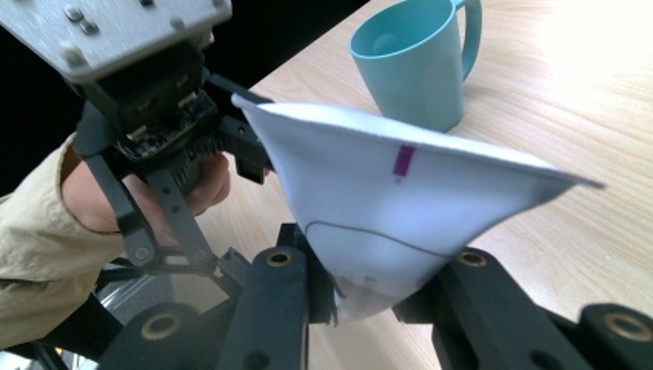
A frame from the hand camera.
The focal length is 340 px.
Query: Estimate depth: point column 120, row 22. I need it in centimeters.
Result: Roughly 12.5 centimetres.
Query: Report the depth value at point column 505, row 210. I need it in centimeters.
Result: 5.7 centimetres or so.
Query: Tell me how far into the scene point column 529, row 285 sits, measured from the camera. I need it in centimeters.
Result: About 20.1 centimetres.
